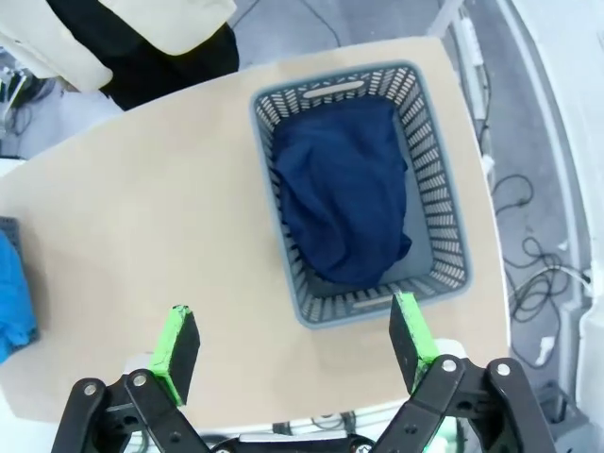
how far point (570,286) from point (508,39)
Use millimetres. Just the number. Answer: 1295
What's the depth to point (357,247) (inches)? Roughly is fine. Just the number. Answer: 18
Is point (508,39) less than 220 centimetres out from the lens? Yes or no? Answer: yes
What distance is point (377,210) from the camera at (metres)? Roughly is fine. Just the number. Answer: 0.46
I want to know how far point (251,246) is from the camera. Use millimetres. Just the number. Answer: 530
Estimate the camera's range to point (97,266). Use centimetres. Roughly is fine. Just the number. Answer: 55
